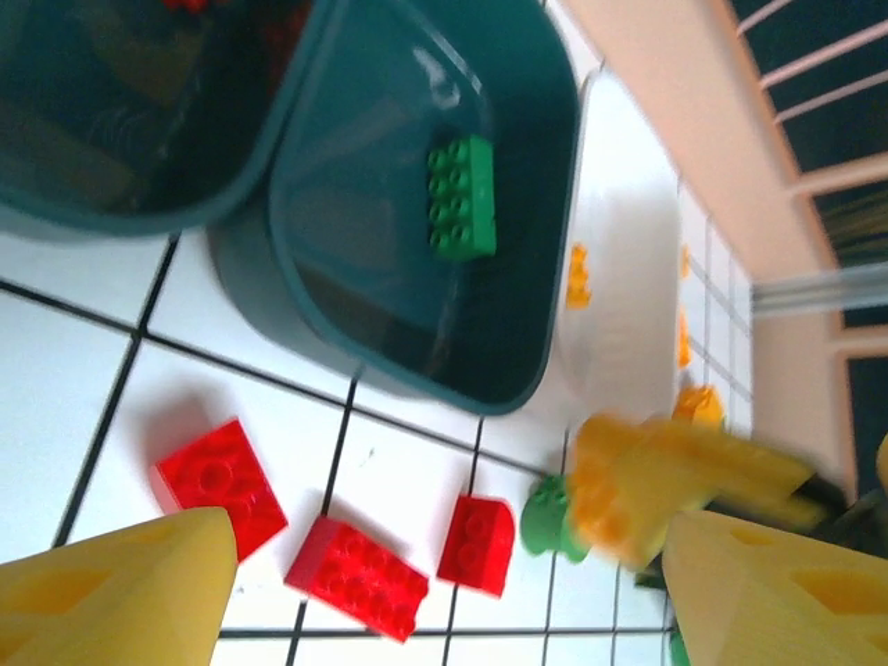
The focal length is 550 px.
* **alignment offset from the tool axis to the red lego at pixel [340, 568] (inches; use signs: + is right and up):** -1.7, -4.6
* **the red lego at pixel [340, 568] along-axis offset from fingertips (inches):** 3.7
